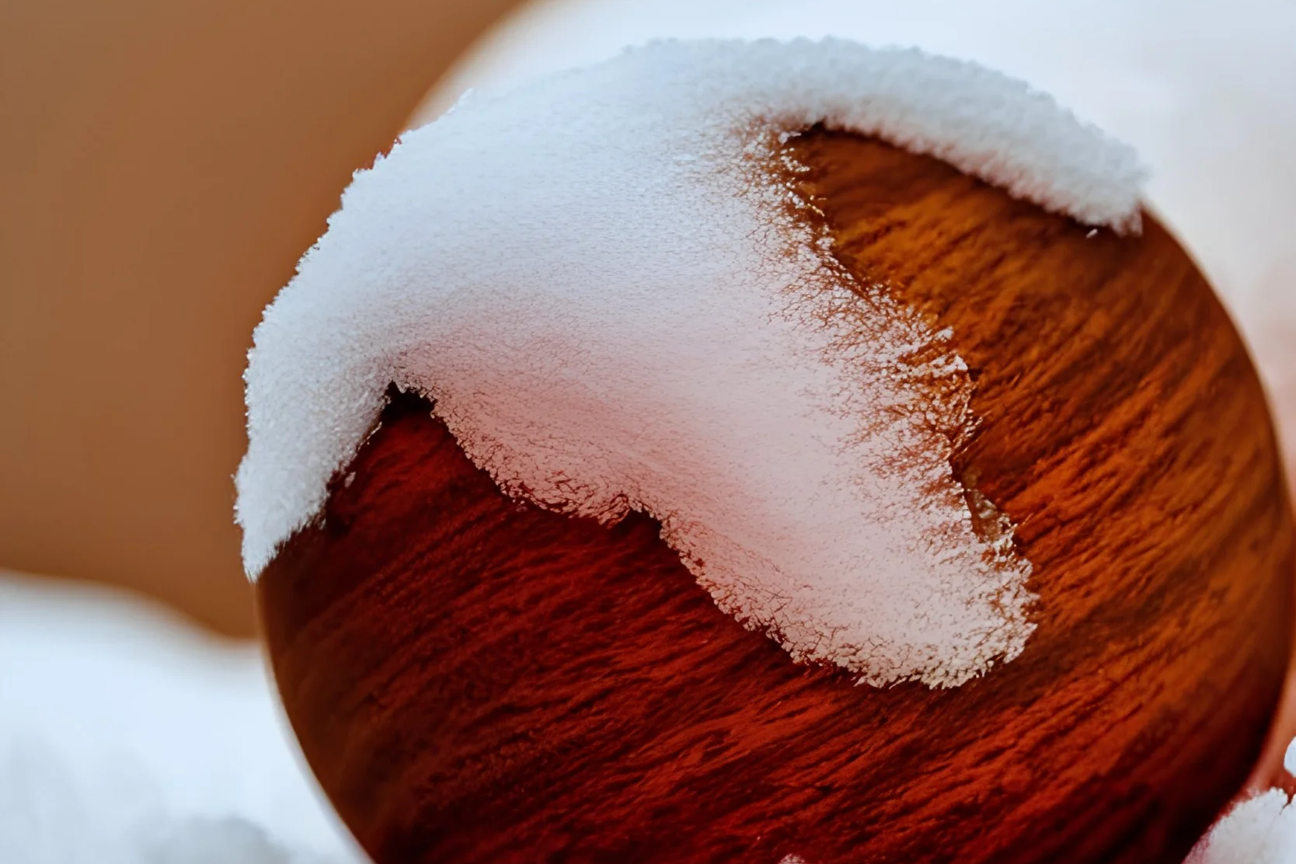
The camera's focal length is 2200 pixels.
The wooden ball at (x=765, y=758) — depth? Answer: Maybe 0.145 m.
